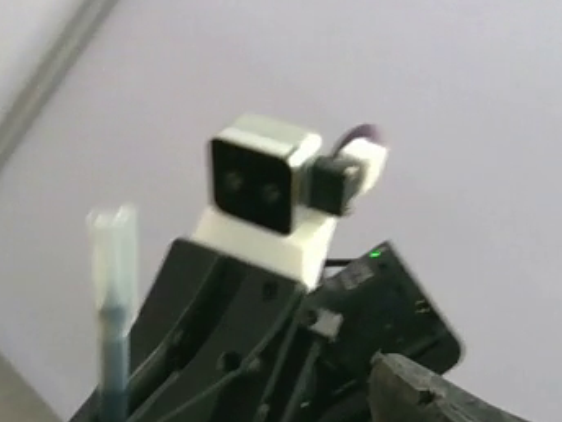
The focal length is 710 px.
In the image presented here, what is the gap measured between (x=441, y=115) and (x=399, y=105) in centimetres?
4.5

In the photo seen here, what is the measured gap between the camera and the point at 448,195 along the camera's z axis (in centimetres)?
78.8

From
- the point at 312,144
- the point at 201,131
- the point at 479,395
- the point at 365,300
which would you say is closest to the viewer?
the point at 312,144

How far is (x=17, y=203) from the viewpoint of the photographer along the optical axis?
35.43 inches

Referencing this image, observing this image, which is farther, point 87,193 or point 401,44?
point 87,193

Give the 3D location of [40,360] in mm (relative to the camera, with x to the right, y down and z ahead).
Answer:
(-318, 196, 886)

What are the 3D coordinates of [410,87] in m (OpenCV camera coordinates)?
(0.135, -0.130, 0.796)

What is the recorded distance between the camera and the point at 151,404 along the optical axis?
0.777 feet

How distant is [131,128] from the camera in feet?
2.840

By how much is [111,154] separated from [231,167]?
0.607 meters

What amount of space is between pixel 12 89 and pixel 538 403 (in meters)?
0.707

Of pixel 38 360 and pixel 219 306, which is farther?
pixel 38 360

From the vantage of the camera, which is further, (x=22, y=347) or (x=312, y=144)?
(x=22, y=347)

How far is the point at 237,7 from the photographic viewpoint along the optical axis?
0.836m

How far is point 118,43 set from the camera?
0.868 m

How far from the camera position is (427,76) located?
79.2 centimetres

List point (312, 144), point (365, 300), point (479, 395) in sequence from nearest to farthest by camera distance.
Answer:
point (312, 144) < point (365, 300) < point (479, 395)

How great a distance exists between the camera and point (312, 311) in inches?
11.33

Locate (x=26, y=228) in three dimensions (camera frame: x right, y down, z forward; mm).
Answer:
(-335, 22, 897)

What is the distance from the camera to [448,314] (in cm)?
78.5

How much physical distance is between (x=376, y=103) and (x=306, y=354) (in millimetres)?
554

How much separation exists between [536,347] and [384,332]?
1.588 feet

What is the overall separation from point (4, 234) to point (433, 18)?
1.919 ft
